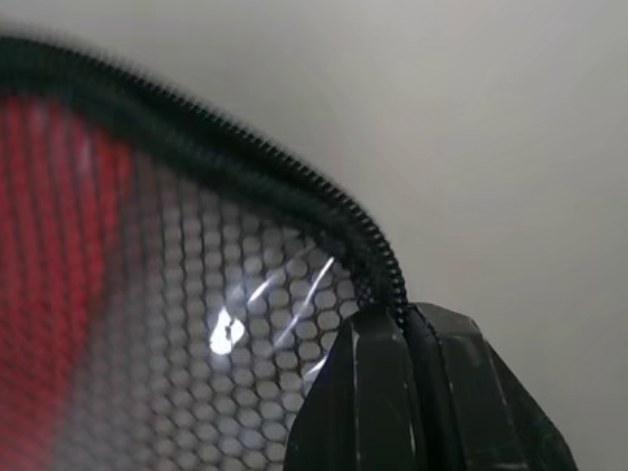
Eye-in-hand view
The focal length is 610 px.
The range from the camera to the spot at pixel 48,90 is 121mm.
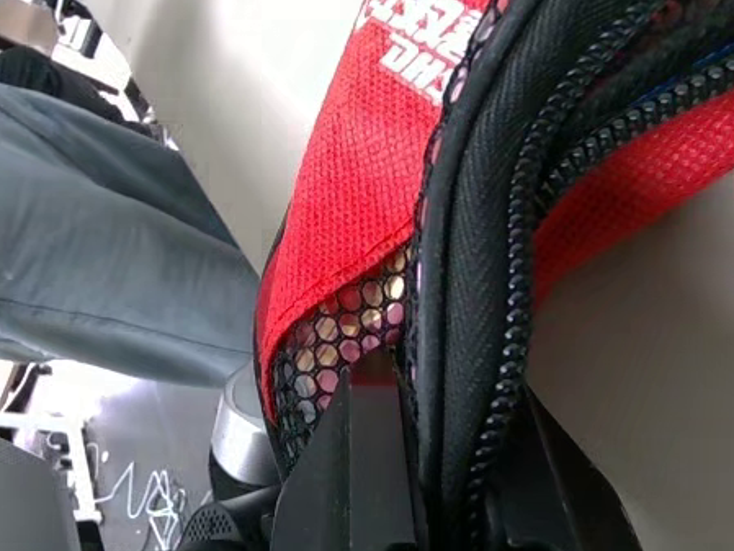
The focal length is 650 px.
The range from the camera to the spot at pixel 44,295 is 683mm.
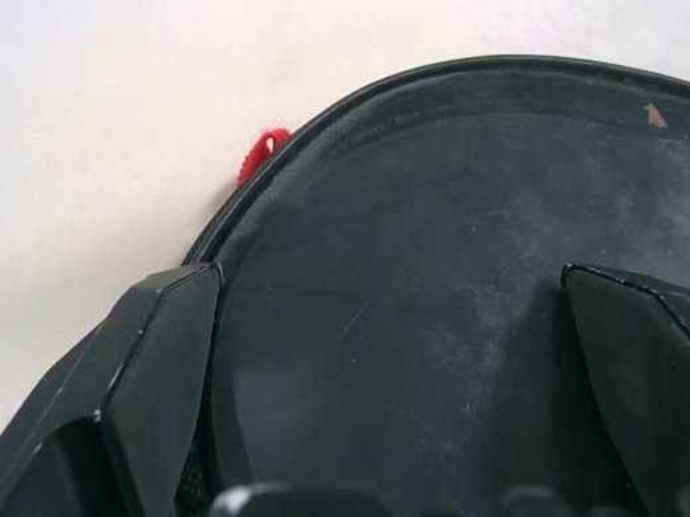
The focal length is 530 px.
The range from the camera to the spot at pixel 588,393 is 97mm.
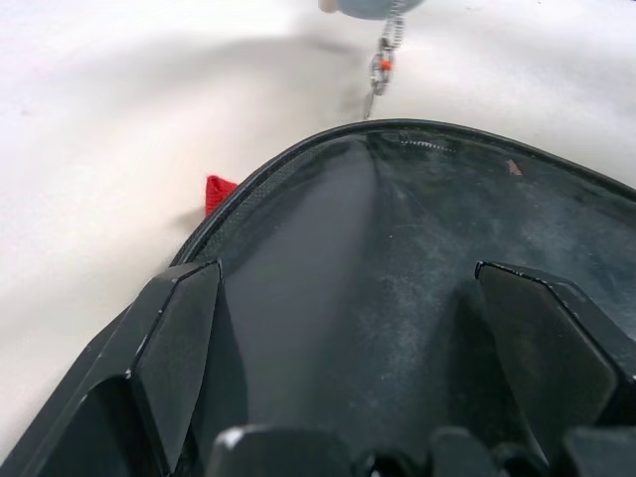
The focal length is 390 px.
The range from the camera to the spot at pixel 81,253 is 127mm.
